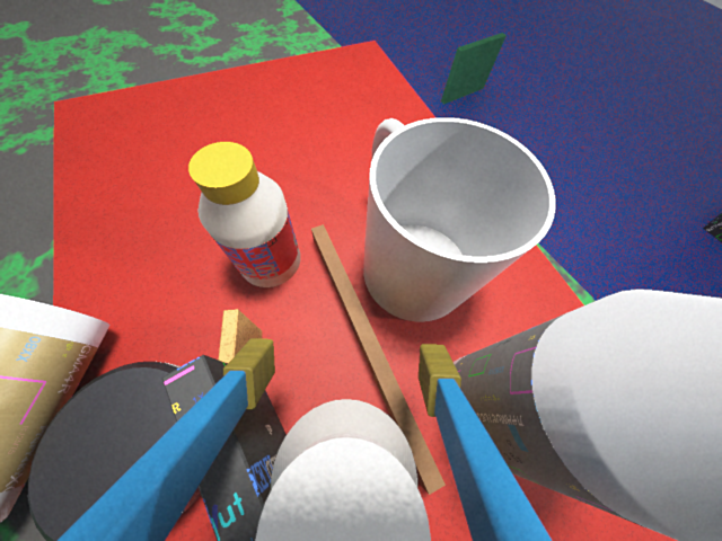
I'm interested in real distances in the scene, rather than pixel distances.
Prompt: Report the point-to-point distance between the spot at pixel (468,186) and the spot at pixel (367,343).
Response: 12.5 cm

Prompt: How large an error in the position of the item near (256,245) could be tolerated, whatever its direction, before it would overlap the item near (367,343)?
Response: 1.4 cm

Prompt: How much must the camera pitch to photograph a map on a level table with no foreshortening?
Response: 26 degrees

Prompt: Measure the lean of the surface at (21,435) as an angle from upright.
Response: 8 degrees

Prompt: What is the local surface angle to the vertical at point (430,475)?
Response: 90 degrees

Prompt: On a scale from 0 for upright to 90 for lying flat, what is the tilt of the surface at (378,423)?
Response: 19 degrees

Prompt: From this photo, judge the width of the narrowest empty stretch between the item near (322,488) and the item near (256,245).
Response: 9.6 cm

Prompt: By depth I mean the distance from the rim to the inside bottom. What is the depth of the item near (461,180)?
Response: 9.6 cm

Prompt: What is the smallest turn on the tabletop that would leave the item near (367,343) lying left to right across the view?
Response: 66 degrees

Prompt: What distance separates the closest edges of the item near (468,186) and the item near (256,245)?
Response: 4.9 cm

